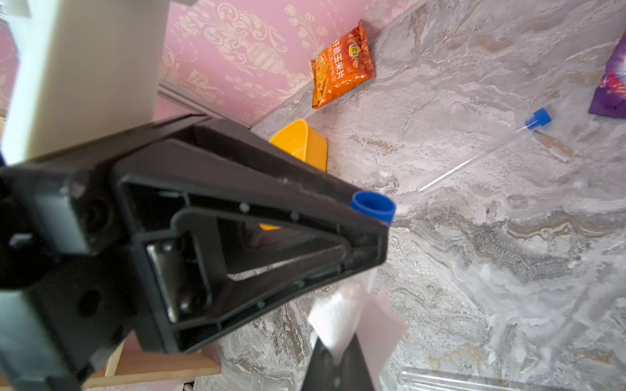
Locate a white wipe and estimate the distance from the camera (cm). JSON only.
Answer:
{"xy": [357, 320], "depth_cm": 8.1}

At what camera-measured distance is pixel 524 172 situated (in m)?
0.275

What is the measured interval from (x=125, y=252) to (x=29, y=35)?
55 mm

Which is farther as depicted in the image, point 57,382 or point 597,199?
point 597,199

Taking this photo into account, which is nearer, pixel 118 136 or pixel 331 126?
pixel 118 136

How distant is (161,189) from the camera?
3.17 inches

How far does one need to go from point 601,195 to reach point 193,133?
323mm

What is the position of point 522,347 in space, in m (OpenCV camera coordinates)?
(0.193, 0.130, 0.241)

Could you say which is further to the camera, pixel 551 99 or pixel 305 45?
pixel 305 45

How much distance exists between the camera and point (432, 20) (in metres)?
0.435

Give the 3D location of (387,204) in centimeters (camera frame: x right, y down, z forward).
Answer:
(2.8, 0.3, 10.0)

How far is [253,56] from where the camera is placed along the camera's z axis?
0.688 metres

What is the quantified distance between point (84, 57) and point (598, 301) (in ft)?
1.134

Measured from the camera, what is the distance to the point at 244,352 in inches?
23.47

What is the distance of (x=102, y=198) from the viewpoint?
0.073 metres

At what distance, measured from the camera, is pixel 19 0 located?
0.081 metres

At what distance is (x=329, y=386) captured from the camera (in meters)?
0.071

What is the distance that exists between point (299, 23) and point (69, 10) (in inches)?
23.33
